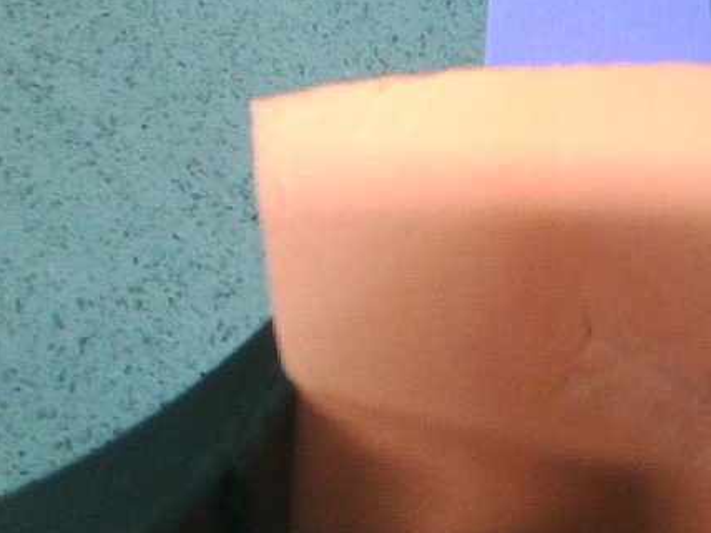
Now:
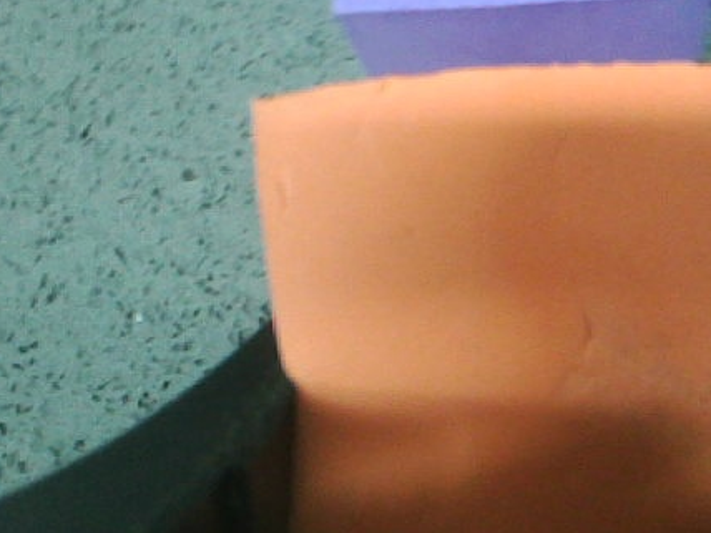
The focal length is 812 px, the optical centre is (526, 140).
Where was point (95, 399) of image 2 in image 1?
hidden
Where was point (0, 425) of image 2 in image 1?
hidden
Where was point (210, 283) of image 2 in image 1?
hidden
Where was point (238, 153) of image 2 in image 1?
hidden
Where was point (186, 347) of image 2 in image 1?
hidden
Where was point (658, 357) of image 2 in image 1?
moved
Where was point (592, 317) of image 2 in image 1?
moved
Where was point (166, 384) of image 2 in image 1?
hidden
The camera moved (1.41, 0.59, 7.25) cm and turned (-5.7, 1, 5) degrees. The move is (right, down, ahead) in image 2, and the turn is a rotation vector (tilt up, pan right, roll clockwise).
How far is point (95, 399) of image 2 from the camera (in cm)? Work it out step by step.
Match in image 1: hidden, so can't triangulate
Depth by eye: about 16.5 cm
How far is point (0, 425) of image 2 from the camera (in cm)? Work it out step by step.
Match in image 1: hidden, so can't triangulate
Depth by eye: about 16.4 cm
